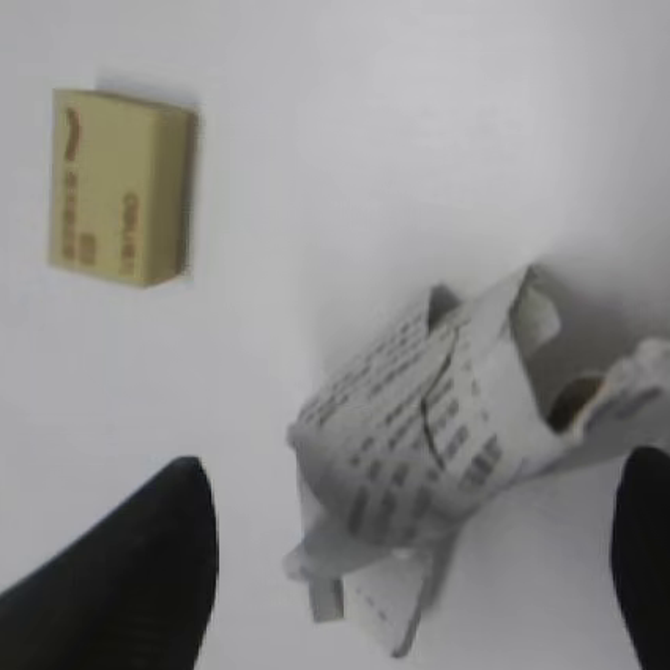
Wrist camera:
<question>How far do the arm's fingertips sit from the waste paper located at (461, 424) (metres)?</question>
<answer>0.025 m from the fingertips.</answer>
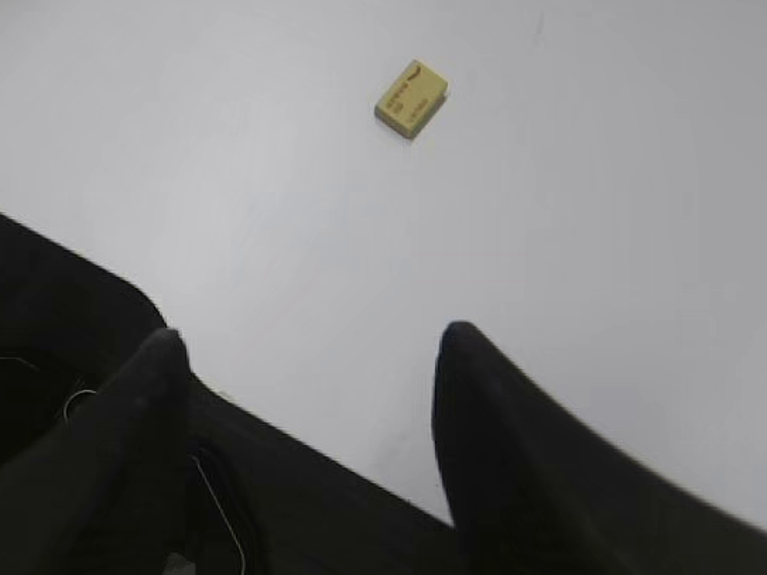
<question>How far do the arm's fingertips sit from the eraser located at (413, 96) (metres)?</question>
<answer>0.231 m from the fingertips.</answer>
